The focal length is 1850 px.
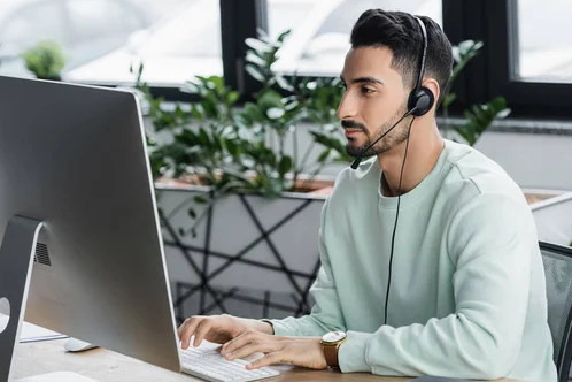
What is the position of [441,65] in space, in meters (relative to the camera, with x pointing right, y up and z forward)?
(0.26, 0.21, 3.15)

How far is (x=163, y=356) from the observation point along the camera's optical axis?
2.59 m

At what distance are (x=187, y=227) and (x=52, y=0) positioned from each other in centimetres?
228

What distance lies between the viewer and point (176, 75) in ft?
22.7

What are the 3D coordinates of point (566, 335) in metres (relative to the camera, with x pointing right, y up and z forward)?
(0.46, -0.24, 3.05)

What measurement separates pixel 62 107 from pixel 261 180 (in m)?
2.73

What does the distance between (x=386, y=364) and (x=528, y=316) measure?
0.32 m

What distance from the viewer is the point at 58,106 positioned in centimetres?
258

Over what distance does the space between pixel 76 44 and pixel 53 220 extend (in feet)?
15.6

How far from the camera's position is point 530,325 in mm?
2992

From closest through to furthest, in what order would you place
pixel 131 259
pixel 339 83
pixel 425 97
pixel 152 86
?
pixel 131 259 → pixel 425 97 → pixel 339 83 → pixel 152 86

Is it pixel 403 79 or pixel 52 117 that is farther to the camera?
pixel 403 79

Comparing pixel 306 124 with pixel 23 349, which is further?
pixel 306 124

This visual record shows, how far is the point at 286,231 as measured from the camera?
514 centimetres

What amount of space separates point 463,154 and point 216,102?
2.60 metres

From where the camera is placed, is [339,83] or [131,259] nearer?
[131,259]

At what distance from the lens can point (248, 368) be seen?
2.87 metres

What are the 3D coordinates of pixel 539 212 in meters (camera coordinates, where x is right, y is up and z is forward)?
(0.62, -0.05, 4.51)

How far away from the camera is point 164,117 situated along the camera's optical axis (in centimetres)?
566

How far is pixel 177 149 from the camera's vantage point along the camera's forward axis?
5.49 m

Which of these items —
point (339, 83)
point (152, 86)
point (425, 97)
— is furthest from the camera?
point (152, 86)

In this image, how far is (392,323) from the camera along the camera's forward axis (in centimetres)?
318

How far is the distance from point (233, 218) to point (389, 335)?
2523mm
